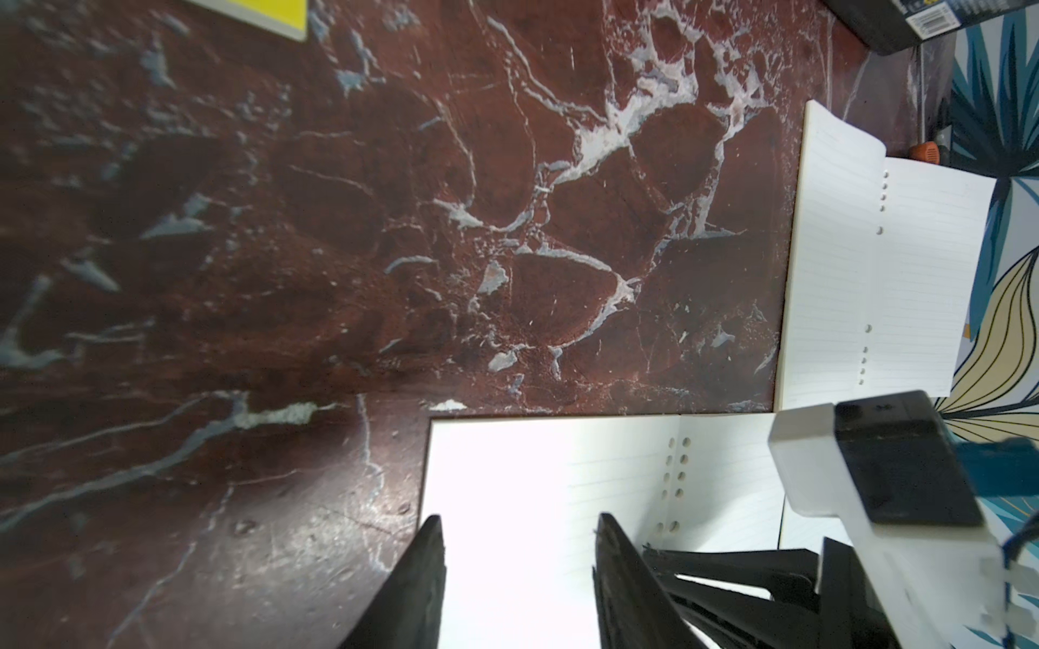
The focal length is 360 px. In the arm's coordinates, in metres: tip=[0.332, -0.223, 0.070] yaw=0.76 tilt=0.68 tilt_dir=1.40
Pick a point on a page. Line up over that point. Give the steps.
Page: pixel (842, 154)
Where the gripper would land: (443, 453)
Error right in the image ≈ 0.331 m
Error up in the image ≈ 0.158 m
Image right, in the arm's axes = (cos(yaw), sin(yaw)) = (cos(0.76), sin(0.76)) = (0.725, 0.689)
Image up, in the arm's axes = (-sin(yaw), cos(yaw)) = (-0.689, 0.725)
Move = error right × image right + error up × image up = 0.331 × (0.725, 0.689) + 0.158 × (-0.689, 0.725) = (0.131, 0.343) m
New position = tip + move = (0.332, -0.223) + (0.131, 0.343) = (0.463, 0.120) m
Distance to move = √(0.131² + 0.343²) = 0.367 m
Lined up already (within 0.02 m)? 0.367 ≥ 0.02, so no
